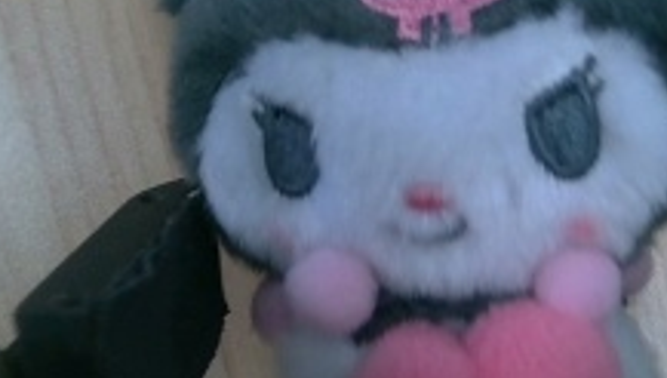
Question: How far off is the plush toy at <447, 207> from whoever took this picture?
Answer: Estimated at 6 cm.

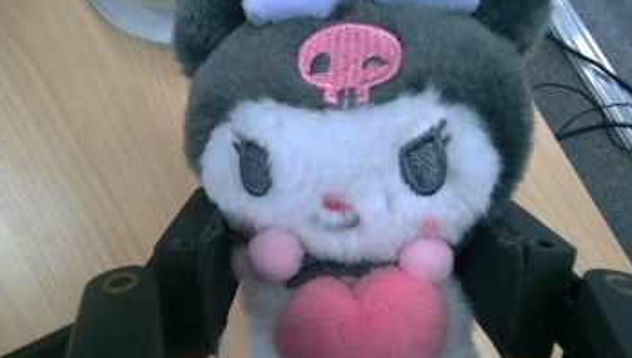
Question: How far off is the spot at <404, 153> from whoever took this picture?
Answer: Estimated at 7 cm.

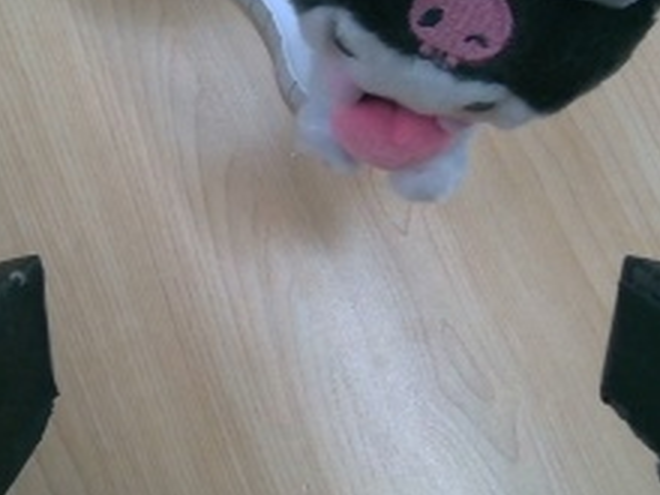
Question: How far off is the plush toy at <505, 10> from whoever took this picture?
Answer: Estimated at 12 cm.

